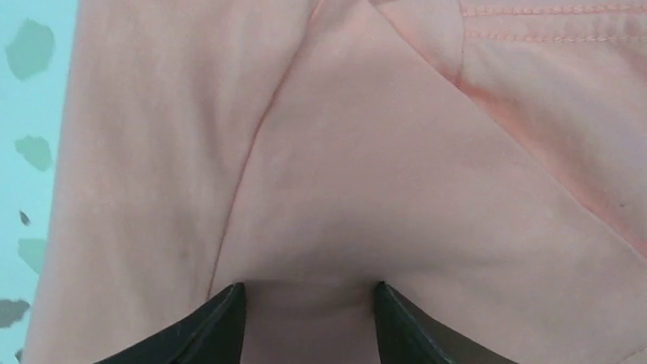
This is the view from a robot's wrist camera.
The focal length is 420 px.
To drop the sleeve seen at (180, 60) out of the shot soonest, which way should the camera pan, right or left?

Right

Should a person facing the camera turn right to look at the sleeve seen at (180, 60)?

Yes

